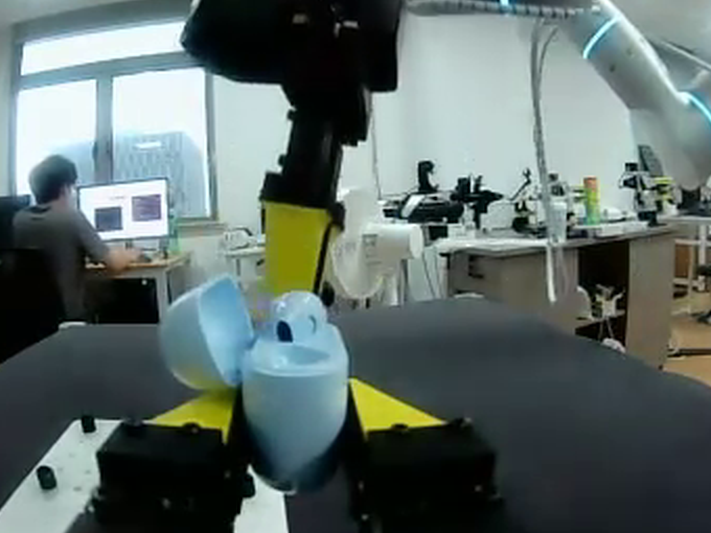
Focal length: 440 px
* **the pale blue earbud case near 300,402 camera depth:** 9 centimeters
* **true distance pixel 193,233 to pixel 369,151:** 122 centimeters
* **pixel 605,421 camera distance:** 26 centimeters
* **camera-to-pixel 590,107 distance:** 303 centimeters
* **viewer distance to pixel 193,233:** 257 centimeters
